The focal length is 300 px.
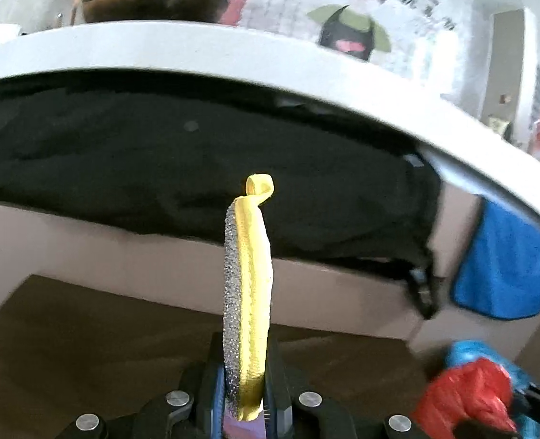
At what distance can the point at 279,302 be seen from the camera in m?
0.370

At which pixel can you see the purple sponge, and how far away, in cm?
[243,434], 19.8 cm

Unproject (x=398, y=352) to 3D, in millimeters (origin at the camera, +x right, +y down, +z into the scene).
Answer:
(197, 188, 377)

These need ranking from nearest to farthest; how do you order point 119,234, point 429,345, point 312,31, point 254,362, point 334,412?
point 334,412
point 254,362
point 119,234
point 429,345
point 312,31

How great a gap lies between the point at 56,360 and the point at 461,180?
1.718 feet

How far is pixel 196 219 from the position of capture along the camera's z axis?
1.005 feet

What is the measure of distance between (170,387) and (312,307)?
20.9 centimetres

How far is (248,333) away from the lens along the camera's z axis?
8.4 cm

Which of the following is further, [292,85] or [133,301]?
[133,301]

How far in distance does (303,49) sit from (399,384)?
0.400 metres

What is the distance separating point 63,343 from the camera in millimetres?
241

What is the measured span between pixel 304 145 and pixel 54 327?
0.346 m

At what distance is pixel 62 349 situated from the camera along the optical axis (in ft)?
0.770

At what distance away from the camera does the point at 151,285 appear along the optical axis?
0.351 meters

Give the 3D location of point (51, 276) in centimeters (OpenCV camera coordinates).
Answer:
(-31.5, 7.2, 33.7)

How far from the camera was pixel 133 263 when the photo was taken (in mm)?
339

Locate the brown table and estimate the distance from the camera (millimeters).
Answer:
(59, 362), 217 millimeters

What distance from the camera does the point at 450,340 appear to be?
0.416 m

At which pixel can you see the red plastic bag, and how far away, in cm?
(464, 400), 13.9 cm
